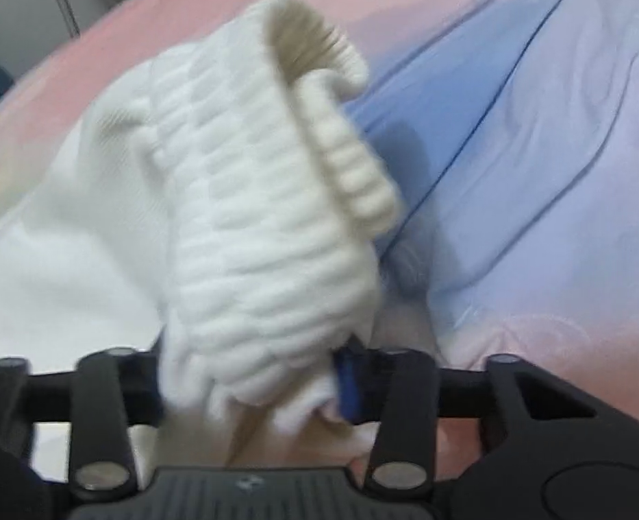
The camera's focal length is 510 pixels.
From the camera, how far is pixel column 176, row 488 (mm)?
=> About 59 mm
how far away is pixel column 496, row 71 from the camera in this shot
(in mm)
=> About 229 mm
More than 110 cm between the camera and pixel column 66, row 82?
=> No
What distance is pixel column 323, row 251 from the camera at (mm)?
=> About 105 mm
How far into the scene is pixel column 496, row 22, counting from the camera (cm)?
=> About 24.5 cm
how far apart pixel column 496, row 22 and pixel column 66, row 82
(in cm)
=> About 48.5 cm
